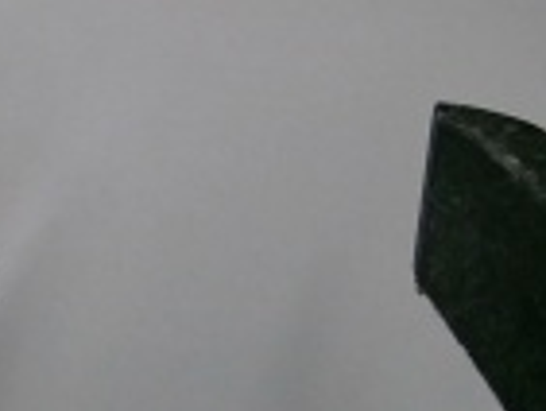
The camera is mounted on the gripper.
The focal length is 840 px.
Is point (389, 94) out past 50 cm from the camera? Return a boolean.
False
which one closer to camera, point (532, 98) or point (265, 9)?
Point (265, 9).
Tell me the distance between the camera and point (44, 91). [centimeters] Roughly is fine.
About 19 cm.
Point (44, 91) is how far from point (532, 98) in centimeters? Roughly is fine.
About 15 cm.
